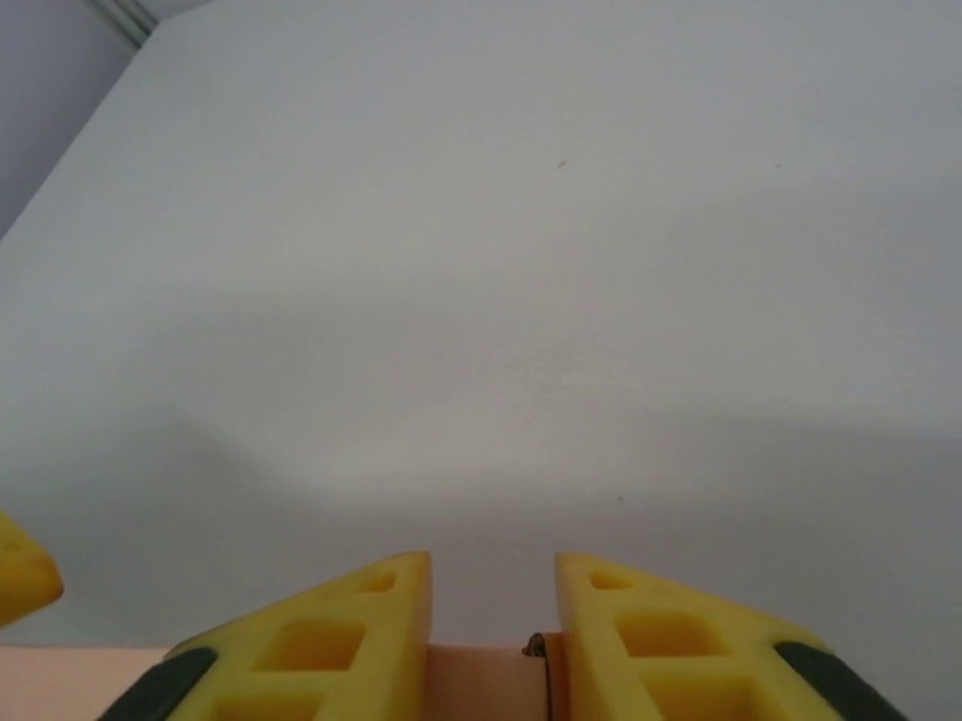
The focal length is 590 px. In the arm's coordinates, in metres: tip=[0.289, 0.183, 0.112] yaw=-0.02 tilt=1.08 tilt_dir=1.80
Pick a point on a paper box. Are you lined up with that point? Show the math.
Paper box: at (481, 684)
Going straight down, the gripper lands at: (632, 652)
Error right in the image ≈ -0.001 m
Error up in the image ≈ -0.015 m
Image right, in the arm's axes = (cos(yaw), sin(yaw)) = (cos(-0.02), sin(-0.02)) = (1.000, -0.020)
Image up, in the arm's axes = (-sin(yaw), cos(yaw)) = (0.020, 1.000)
Move = error right × image right + error up × image up = -0.001 × (1.000, -0.020) + (-0.015) × (0.020, 1.000) = (-0.001, -0.015) m
Goal = tip + move = (0.289, 0.183) + (-0.001, -0.015) = (0.288, 0.168) m
Distance to move = √((-0.001)² + (-0.015)²) = 0.015 m
Lined up (within 0.02 m)? 0.015 < 0.02, so yes
